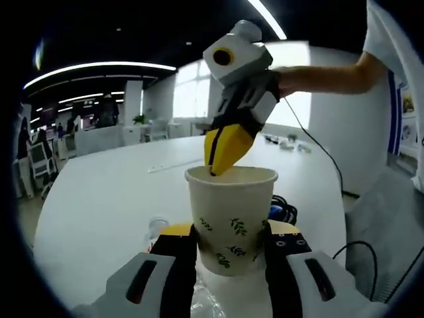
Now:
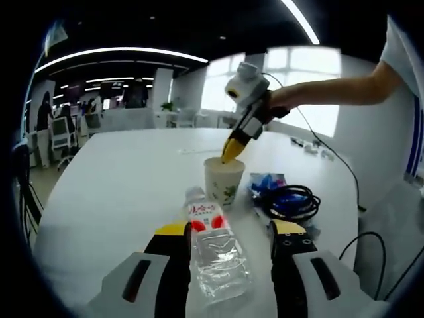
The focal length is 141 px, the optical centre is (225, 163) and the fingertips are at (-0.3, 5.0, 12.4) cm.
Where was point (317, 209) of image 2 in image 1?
[295, 218]
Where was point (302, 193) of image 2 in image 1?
[278, 204]
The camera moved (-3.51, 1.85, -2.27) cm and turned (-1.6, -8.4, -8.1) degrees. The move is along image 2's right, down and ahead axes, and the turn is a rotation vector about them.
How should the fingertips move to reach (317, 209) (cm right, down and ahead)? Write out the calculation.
Match in image 1: (295, 218)
Lens distortion: large, but it mostly cancels out here
With the camera's turn undone = (295, 218) rotated by (1.6, 8.4, 8.1) degrees = (313, 229)
Parallax in y = 229 − 209 = 20 px
Pixels from centre = 229 − 163 = 66 px
Depth = (focal length × move down − pixels from centre × move ahead) / parallax = (141 × 1.85 − 66 × (-2.27)) / 20 = (260.85 − (-149.82)) / 20 = 410.67 / 20 = 20.5 cm
Right of the camera ≈ 16.5 cm
Down from the camera ≈ 8.3 cm
Offset = (right, down, depth) − fingertips = (16.5, 8.3, 20.5) − (-0.3, 5.0, 12.4) = (16.8, 3.3, 8.1) cm
Would the fingertips close on that exact spot? no
